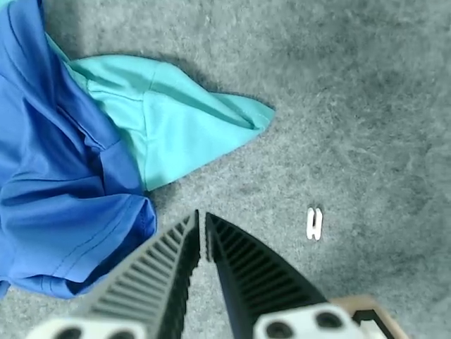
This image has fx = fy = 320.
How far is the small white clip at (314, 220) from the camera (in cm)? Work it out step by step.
Real size ≈ 2.4 cm
Endpoints: (313, 238), (315, 208)
Apparent size = √((315 - 313)² + (238 - 208)²) = 30 px
Distance = focal length × real size / apparent size = 320 × 2.4 / 30 = 25.6 cm
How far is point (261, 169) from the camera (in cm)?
23.1
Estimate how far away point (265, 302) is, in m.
0.081
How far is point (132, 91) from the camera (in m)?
0.203
